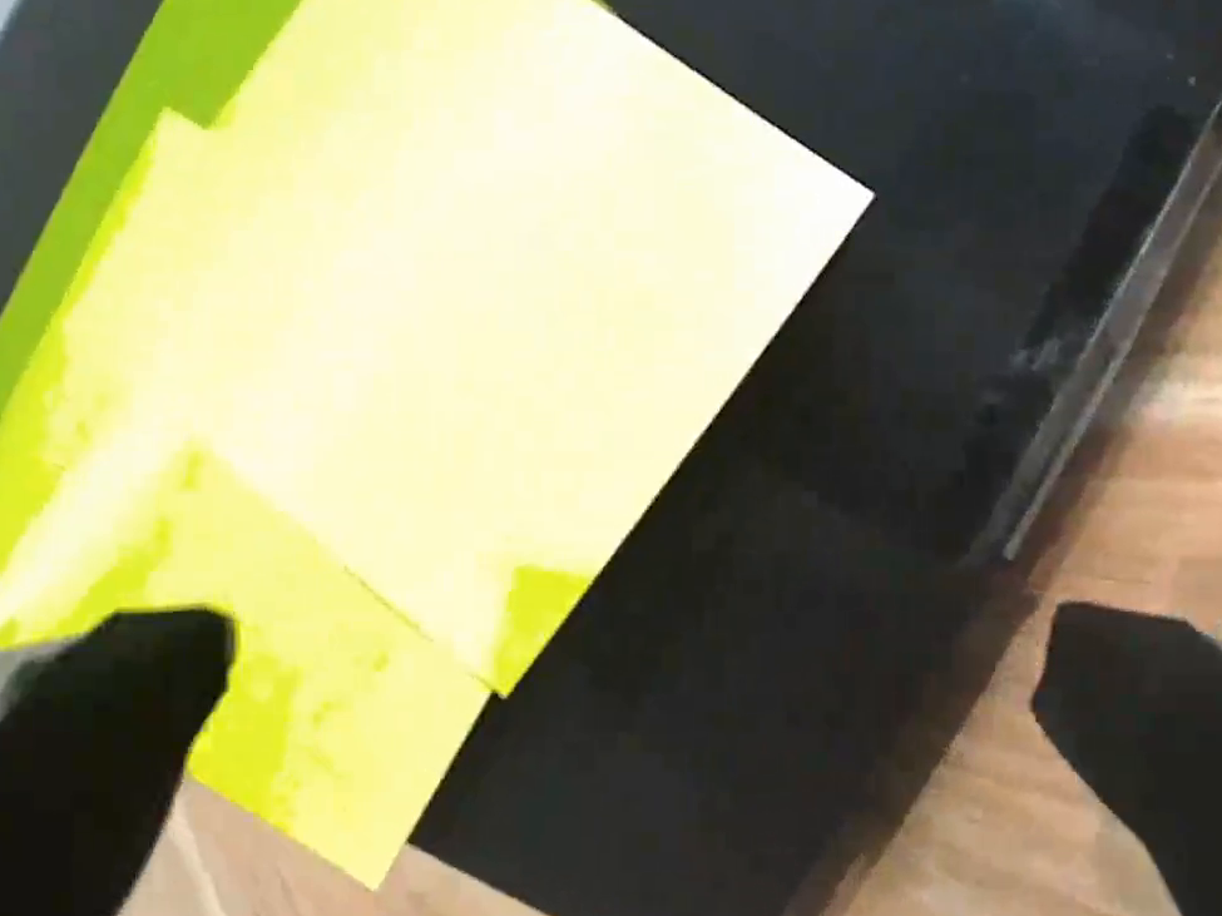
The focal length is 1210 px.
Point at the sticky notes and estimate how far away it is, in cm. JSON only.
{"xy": [401, 318], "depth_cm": 15.6}
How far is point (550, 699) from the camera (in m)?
0.163
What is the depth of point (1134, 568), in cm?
16.0
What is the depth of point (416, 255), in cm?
15.6
